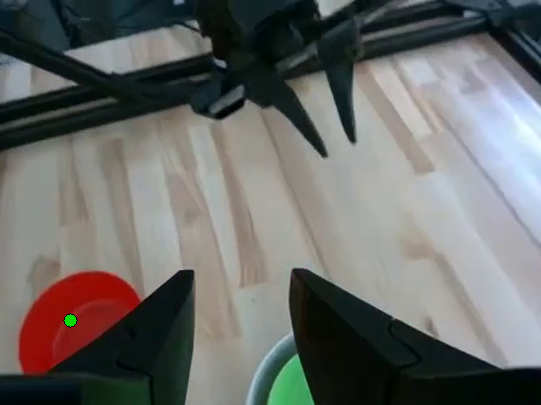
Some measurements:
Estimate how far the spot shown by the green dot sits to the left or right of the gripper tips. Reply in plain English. 15.7 cm to the left.
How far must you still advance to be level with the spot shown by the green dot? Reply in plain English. Roughly 26.0 cm ahead of the tips.
